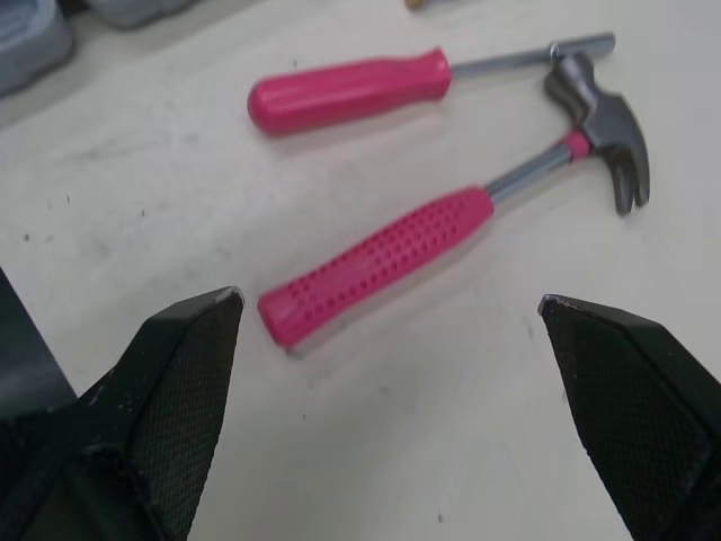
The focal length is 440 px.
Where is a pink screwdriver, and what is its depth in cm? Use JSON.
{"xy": [313, 98], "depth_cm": 18.1}
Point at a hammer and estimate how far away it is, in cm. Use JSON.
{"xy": [321, 298], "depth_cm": 16.5}
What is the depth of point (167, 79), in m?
0.193
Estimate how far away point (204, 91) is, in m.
0.193
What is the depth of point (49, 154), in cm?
18.1
